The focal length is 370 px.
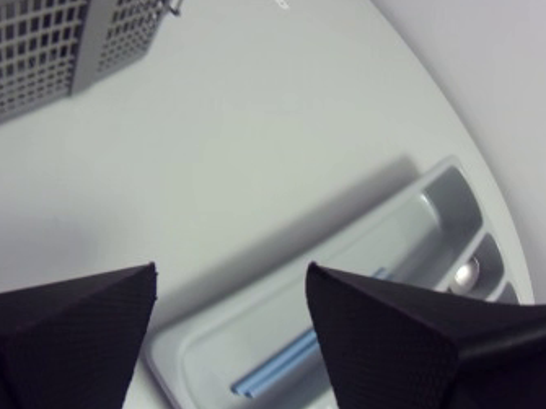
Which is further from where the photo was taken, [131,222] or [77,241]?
[131,222]

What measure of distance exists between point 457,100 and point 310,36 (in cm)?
32.8

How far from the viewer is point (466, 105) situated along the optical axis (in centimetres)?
57.3

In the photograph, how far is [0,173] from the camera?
184 mm

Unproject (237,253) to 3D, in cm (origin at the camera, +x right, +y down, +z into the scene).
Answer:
(-2.5, 3.4, 25.6)

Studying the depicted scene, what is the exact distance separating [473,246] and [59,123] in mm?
374

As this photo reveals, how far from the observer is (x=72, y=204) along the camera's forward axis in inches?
8.10

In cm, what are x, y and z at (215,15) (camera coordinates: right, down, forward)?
(-5.6, -19.4, 34.3)

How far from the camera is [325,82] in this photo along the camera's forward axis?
0.391 m

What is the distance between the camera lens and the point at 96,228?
0.209 meters

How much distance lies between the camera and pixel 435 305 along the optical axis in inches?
2.66

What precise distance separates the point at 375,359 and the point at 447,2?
2.086 feet

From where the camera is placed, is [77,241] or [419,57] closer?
[77,241]

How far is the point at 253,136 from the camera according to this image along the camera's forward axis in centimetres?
30.4

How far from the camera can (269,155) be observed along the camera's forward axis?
306 millimetres

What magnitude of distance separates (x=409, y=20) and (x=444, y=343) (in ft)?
2.169

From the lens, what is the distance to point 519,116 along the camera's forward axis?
1.689ft

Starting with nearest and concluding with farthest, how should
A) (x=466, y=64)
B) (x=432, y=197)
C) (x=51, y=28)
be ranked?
(x=51, y=28) < (x=432, y=197) < (x=466, y=64)

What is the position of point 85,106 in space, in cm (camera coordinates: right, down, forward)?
(-13.2, -6.9, 23.3)

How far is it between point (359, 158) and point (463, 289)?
7.27 inches

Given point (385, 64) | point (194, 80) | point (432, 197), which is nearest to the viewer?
point (194, 80)

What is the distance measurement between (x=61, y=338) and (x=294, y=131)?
296 mm

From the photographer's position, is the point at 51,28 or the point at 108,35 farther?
the point at 108,35
